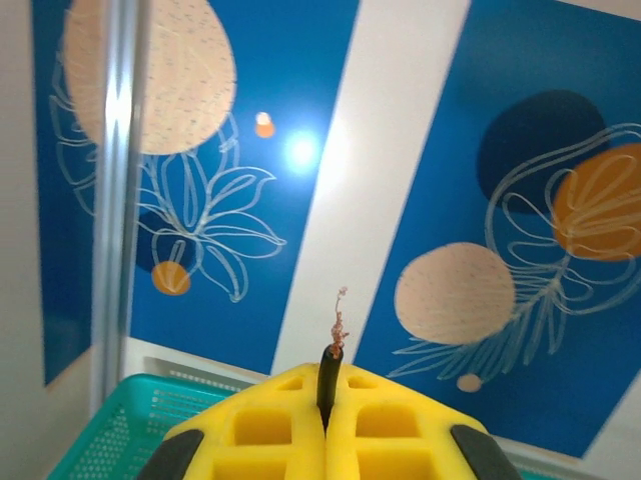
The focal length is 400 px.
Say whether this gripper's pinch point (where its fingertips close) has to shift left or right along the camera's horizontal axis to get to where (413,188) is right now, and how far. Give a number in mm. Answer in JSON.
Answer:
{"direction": "right", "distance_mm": 123}

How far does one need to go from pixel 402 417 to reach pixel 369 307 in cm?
53.6

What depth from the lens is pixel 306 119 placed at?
0.516 m

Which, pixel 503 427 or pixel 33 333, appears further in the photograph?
pixel 503 427

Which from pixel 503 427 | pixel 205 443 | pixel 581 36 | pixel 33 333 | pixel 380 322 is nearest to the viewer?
pixel 205 443

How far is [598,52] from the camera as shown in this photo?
1.495 ft

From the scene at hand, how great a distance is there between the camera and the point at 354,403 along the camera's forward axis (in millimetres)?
72

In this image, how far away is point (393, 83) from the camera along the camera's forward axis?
49.1cm

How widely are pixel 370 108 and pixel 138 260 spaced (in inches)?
16.43

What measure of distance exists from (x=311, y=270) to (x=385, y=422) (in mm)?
516

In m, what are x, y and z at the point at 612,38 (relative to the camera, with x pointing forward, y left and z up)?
(0.450, -0.336, 0.232)

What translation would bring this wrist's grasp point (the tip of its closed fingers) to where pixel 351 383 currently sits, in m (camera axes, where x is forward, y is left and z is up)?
(-0.011, -0.005, 0.005)

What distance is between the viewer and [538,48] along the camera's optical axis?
0.461m

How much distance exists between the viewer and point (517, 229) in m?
0.535

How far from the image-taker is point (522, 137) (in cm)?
49.5

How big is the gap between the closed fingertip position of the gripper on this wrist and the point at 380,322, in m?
0.528

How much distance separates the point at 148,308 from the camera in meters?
0.644

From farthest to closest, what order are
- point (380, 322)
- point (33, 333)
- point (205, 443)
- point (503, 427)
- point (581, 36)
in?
point (503, 427)
point (380, 322)
point (33, 333)
point (581, 36)
point (205, 443)

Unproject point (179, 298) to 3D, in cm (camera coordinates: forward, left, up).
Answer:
(63.1, 22.7, -9.5)

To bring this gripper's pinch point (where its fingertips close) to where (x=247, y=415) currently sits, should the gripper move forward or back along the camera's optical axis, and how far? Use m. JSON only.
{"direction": "back", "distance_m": 0.023}

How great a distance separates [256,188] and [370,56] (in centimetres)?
22.7

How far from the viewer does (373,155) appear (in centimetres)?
52.3

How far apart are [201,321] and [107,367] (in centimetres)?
18.5

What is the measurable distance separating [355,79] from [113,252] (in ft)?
1.387

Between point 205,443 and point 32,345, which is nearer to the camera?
point 205,443

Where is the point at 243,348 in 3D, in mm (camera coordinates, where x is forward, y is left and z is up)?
(650, 128, -181)

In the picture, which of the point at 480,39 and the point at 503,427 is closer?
the point at 480,39
